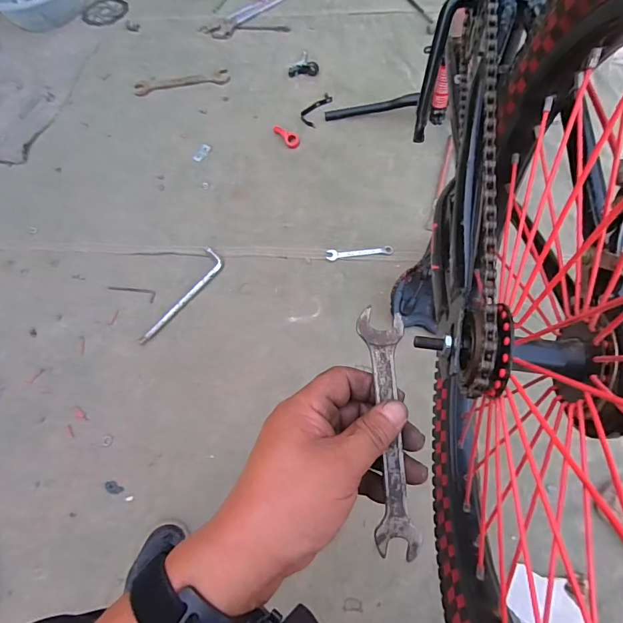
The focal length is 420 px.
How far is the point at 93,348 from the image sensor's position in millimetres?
849

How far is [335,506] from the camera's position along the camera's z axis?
0.223 m

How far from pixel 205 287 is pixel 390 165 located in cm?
52.6

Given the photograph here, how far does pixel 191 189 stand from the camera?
988mm

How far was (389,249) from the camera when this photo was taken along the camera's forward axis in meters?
0.900

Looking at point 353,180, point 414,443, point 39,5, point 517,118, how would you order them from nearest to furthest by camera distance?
1. point 414,443
2. point 517,118
3. point 353,180
4. point 39,5

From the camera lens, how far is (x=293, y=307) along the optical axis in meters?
0.862

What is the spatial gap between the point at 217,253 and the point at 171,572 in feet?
2.468

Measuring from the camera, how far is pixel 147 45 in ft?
3.899

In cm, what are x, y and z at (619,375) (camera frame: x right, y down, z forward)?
(18.6, 3.9, 25.1)

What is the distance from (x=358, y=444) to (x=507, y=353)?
11.6cm

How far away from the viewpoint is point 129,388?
0.805 meters

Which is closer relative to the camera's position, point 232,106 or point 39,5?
point 232,106

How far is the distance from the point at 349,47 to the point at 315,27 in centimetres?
12.7

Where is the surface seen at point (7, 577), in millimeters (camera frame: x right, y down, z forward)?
(-504, 440, 690)

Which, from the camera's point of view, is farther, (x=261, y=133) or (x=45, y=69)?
(x=45, y=69)

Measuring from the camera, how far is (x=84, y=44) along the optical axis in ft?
3.939

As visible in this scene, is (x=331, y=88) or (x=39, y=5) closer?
(x=331, y=88)

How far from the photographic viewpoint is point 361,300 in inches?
33.45

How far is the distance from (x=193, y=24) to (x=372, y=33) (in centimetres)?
52.2

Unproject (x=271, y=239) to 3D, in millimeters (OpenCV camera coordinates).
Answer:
(-89, -159, 918)

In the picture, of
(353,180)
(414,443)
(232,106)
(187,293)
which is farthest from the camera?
(232,106)

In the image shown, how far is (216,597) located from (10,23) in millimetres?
1619
